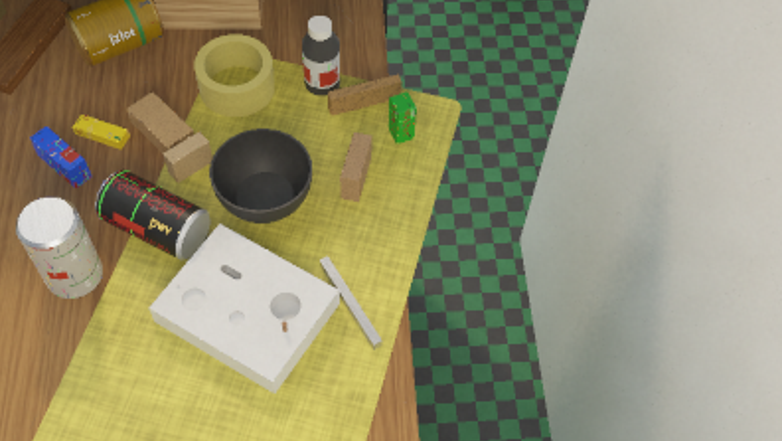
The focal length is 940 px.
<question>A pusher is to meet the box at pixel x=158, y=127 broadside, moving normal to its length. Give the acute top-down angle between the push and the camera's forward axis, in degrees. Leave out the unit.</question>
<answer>46</answer>
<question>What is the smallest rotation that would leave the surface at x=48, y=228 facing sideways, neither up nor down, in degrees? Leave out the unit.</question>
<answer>90</answer>
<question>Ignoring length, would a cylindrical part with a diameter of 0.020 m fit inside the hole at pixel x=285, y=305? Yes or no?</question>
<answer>yes</answer>
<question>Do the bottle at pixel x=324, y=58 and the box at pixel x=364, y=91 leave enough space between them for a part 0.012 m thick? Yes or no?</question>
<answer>yes</answer>
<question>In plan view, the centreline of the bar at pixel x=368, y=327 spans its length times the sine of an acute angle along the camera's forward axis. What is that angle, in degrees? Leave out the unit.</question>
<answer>59</answer>
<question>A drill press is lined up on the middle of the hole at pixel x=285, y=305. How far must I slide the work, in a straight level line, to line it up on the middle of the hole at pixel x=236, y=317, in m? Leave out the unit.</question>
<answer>0.056</answer>
